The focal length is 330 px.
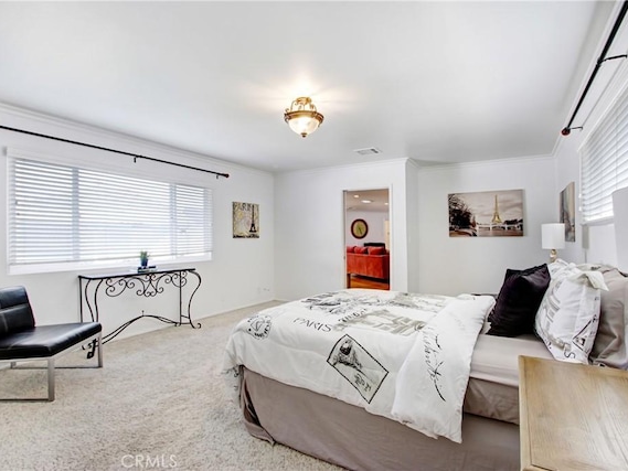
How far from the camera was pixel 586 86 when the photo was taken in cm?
223

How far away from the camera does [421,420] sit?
1407mm

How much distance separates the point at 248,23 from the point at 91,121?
2.49 meters

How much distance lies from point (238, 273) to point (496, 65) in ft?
14.6

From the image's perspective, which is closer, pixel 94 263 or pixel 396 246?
pixel 94 263

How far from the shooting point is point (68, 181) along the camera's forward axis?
349cm

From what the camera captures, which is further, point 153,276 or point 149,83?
point 153,276

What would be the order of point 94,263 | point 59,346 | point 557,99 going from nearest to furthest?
point 59,346 → point 557,99 → point 94,263

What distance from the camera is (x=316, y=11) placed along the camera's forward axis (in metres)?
1.75

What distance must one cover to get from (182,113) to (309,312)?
229cm

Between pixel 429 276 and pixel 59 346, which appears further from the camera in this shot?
pixel 429 276

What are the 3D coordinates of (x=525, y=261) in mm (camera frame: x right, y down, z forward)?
(3150, 393, 4922)

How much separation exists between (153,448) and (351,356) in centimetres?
122

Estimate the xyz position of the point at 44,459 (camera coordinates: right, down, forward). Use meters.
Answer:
(-1.42, 1.19, 1.75)

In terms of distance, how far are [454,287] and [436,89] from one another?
3.60m

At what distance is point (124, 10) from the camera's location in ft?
5.74

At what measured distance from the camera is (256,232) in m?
5.87

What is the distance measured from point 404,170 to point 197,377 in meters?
3.88

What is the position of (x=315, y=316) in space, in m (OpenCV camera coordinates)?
(0.01, 0.52, 2.13)

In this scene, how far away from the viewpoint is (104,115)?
10.6 feet

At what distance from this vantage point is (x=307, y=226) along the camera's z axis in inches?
232

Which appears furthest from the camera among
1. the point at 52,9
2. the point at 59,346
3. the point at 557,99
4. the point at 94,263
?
the point at 94,263

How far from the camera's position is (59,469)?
168cm
